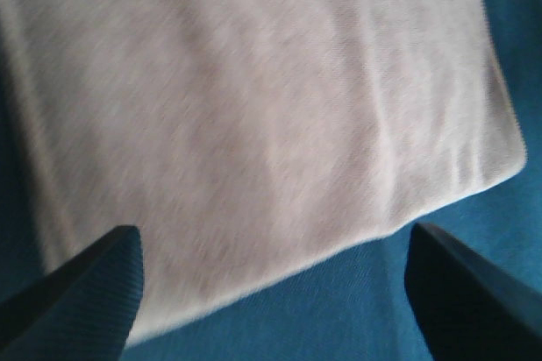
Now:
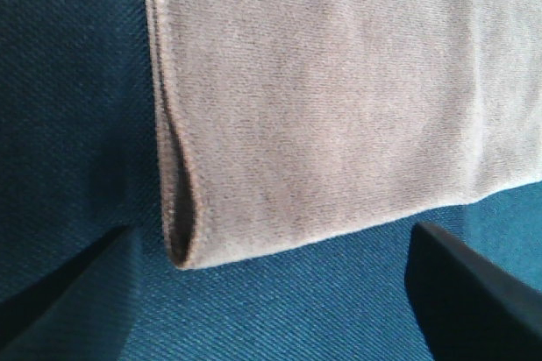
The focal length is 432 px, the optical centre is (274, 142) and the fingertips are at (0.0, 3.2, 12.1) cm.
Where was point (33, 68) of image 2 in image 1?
out of view
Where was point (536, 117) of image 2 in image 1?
[445, 141]
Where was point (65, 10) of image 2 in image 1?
out of view
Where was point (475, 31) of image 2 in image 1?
[372, 70]
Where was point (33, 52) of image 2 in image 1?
out of view
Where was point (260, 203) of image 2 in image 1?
[160, 271]
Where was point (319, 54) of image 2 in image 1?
[212, 115]
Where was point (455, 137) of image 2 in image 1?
[365, 173]
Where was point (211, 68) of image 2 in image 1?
[91, 145]
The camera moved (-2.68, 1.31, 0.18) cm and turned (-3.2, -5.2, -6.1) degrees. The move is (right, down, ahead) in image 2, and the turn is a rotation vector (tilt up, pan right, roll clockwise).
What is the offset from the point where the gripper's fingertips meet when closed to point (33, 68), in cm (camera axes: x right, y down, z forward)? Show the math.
In image 1: out of view, so can't triangulate
Depth: about 12.7 cm
Right of the camera = (x - centre x) * depth / focal length = (33 - 274) * 12.7 / 432 = -7.1 cm
Down from the camera = (y - centre y) * depth / focal length = (68 - 142) * 12.7 / 432 = -2.2 cm
Offset = (right, down, depth) - fingertips = (-7.1, -2.2, 12.7) - (0.0, 3.2, 12.1) = (-7.1, -5.4, 0.6) cm
If I closed now, would that point be between the fingertips? no
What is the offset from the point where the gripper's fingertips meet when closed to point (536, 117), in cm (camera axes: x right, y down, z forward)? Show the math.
In image 1: (445, 141)
Lens distortion: small
With the camera's turn undone = (445, 141) rotated by (3.2, 5.2, 6.1) degrees = (493, 137)
Shift in x = 493 - 536 = -43 px
Pixels from centre = 493 - 274 = 219 px
Depth = (focal length * move right - pixels from centre * move ahead) / shift = (432 * (-2.68) - 219 * 0.18) / (-43) = (-1157.76 - 39.42) / (-43) = -1197.18 / (-43) = 27.8 cm
Right of the camera: about 16.6 cm
Down from the camera: about -1.5 cm
Offset = (right, down, depth) - fingertips = (16.6, -1.5, 27.8) - (0.0, 3.2, 12.1) = (16.6, -4.7, 15.7) cm
If I closed now, would that point be between the fingertips? no
